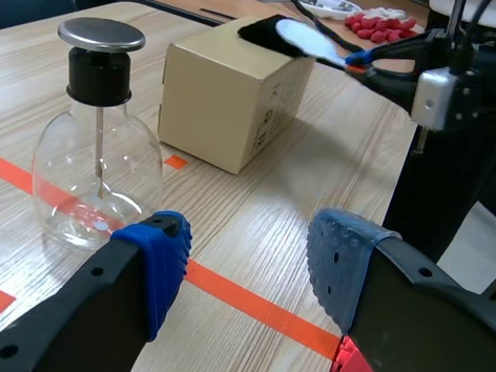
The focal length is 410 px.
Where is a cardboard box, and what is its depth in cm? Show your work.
Position in the image: (232, 90)
Edge pixels: (197, 157), (249, 43)
Size in the image = √((249 − 197)² + (157 − 43)²) = 125 px
True size ≈ 12.3 cm
Distance from the camera = focal length × true size ÷ size in the image = 410 × 12.3 ÷ 125 = 40.3 cm
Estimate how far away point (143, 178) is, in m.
0.293
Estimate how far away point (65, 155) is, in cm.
26.5
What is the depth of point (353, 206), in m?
0.412
